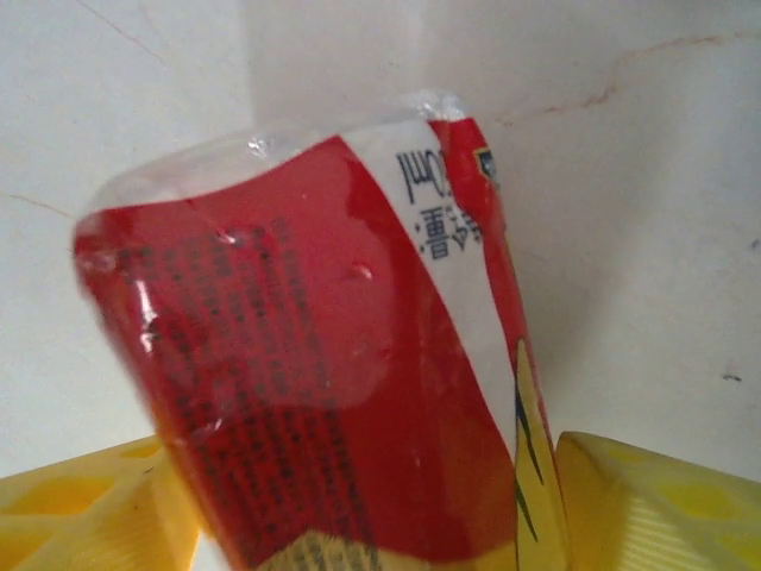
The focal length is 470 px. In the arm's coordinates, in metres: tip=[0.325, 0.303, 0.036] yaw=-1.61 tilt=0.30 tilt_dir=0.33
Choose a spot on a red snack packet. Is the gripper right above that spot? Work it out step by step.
Red snack packet: pixel (309, 357)
Going straight down, the gripper lands at: (384, 452)
Offset right in the picture ~ -0.007 m
Offset up in the picture ~ 0.030 m
Picture right, in the arm's axes = (cos(yaw), sin(yaw)) = (cos(-1.61), sin(-1.61)) = (-0.039, -0.999)
Picture up, in the arm's axes = (-sin(yaw), cos(yaw)) = (0.999, -0.039)
Move = offset right * picture right + offset up * picture up = -0.007 * (-0.039, -0.999) + 0.030 * (0.999, -0.039) = (0.030, 0.006) m
New position = tip + move = (0.325, 0.303) + (0.030, 0.006) = (0.355, 0.309) m
Distance to move = sqrt(0.030**2 + 0.006**2) = 0.031 m
Lined up (within 0.02 m)? 0.031 >= 0.02, so no
